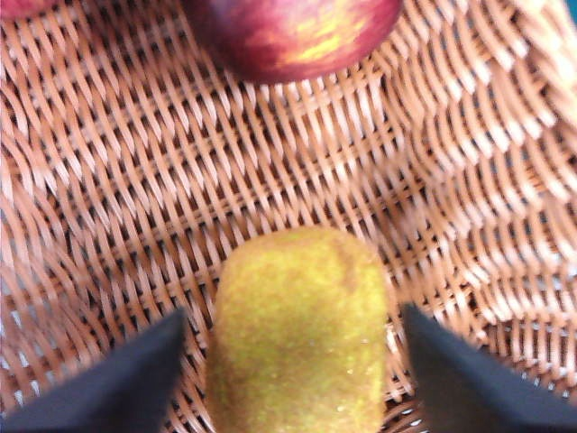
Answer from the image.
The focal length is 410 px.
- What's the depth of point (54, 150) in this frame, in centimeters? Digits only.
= 14.8
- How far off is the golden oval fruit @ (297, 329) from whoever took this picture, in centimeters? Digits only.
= 10.1
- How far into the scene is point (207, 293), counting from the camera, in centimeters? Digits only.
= 15.0
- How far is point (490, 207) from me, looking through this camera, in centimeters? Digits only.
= 13.5
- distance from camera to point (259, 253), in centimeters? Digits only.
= 10.8
